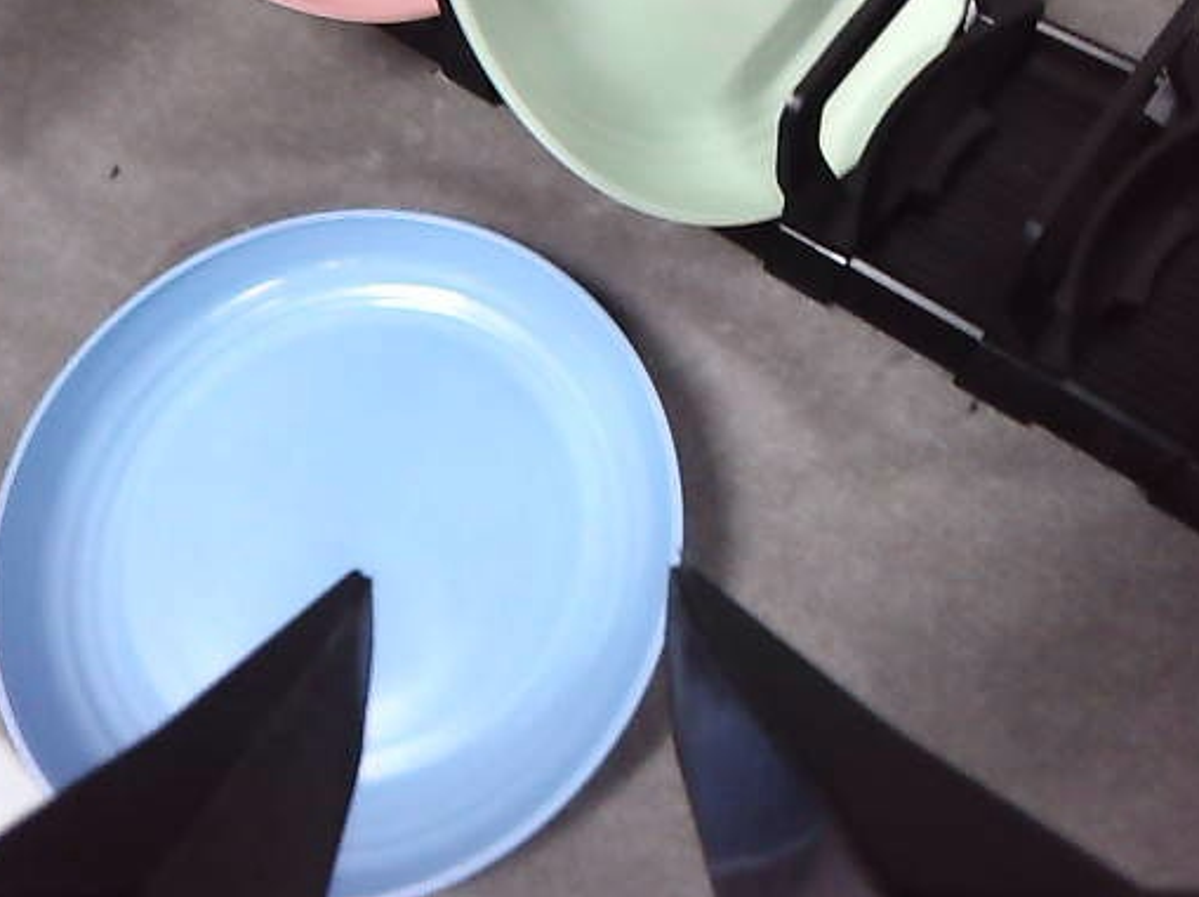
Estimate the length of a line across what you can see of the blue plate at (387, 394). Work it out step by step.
True size ≈ 19.6 cm
Opposite edges: (43, 402), (647, 681)
Apparent size = √((647 − 43)² + (681 − 402)²) = 665 px
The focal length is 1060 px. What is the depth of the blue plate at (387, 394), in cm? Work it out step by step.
Depth = focal length × true size / apparent size = 1060 × 19.6 / 665 = 31.2 cm
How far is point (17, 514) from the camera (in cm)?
31.5
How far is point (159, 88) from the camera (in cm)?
40.2
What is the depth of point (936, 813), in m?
0.072
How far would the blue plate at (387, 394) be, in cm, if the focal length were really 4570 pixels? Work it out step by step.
Depth = focal length × true size / apparent size = 4570 × 19.6 / 665 = 134.7 cm
